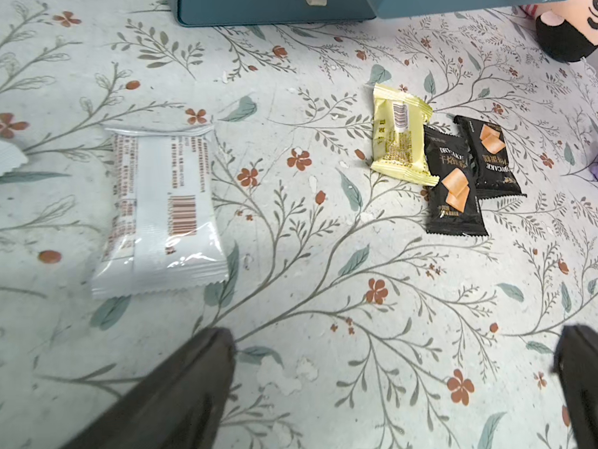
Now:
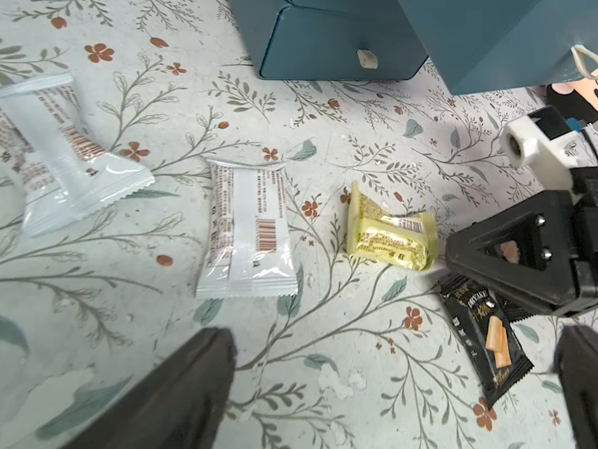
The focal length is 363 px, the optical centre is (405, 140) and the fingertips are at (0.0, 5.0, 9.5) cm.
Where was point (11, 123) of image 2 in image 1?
out of view
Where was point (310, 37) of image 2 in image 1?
out of view
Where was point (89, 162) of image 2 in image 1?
out of view
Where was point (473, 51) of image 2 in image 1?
out of view
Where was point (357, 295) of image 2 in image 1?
[307, 273]
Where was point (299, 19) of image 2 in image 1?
out of view
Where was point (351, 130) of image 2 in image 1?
[301, 81]
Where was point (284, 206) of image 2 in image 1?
[209, 177]
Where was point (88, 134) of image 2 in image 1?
out of view
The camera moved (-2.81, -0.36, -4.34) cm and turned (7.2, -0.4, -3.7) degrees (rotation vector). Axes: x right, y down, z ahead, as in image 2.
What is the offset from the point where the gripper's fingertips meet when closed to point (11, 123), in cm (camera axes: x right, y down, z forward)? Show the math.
In image 1: out of view, so can't triangulate
Depth by eye ≈ 18.1 cm
Right of the camera = (x − centre x) × depth / focal length = (11 − 405) × 18.1 / 363 = -19.6 cm
Down from the camera = (y − centre y) × depth / focal length = (123 − 140) × 18.1 / 363 = -0.8 cm
Offset = (right, down, depth) − fingertips = (-19.6, -0.8, 18.1) − (0.0, 5.0, 9.5) = (-19.6, -5.8, 8.6) cm
Between the fingers? no
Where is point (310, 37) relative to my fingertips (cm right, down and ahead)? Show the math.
In image 1: out of view, so can't triangulate
Depth by eye ≈ 29.3 cm
Right of the camera ≈ -7.6 cm
Down from the camera ≈ -7.7 cm
Offset = (right, down, depth) − fingertips = (-7.6, -7.7, 29.3) − (0.0, 5.0, 9.5) = (-7.6, -12.7, 19.8) cm
Between the fingers? no
